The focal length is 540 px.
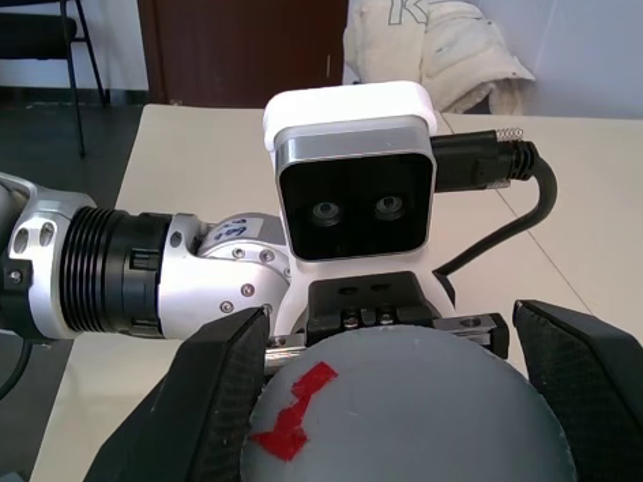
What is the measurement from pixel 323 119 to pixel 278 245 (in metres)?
0.096

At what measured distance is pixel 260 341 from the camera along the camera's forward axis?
0.093m

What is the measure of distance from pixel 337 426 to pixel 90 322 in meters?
0.177

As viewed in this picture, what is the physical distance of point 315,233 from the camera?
0.487 feet

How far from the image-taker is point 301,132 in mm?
133

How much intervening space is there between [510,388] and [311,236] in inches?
3.15

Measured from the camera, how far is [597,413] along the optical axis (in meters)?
0.067

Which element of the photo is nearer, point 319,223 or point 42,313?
point 319,223

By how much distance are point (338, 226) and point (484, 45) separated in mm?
1167

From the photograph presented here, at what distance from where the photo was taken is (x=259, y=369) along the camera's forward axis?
0.294 feet

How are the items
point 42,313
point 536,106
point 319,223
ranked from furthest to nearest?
1. point 536,106
2. point 42,313
3. point 319,223

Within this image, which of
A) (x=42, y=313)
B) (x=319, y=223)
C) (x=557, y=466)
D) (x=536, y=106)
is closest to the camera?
(x=557, y=466)

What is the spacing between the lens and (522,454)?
0.071 meters

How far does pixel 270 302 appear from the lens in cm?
21.8

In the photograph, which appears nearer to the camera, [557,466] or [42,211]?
[557,466]

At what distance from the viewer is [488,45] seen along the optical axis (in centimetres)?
117.5

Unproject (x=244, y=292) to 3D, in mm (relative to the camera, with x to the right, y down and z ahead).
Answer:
(-30, 20, 215)

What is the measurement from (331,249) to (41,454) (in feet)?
0.781

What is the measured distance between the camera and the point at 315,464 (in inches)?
2.74

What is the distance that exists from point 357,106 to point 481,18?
1.263 meters

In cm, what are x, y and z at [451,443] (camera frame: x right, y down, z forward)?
(1.8, 2.8, 7.2)

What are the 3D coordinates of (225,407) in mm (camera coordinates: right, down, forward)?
(-12, 22, 70)

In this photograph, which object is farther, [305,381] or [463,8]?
[463,8]
